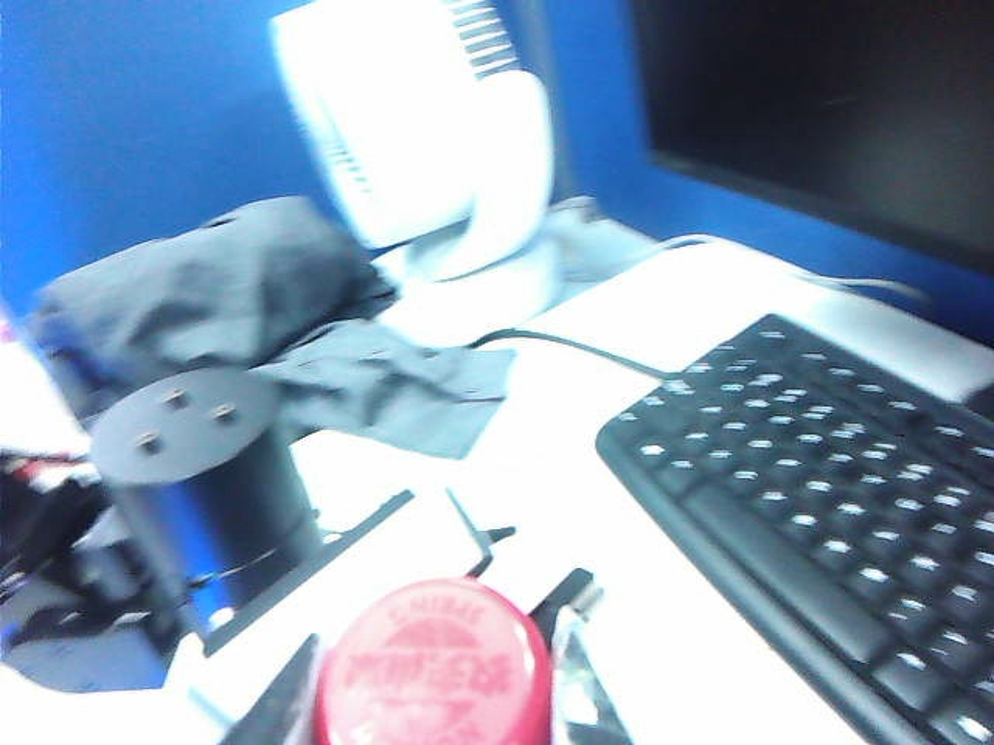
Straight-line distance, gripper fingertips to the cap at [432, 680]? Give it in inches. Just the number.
0.2
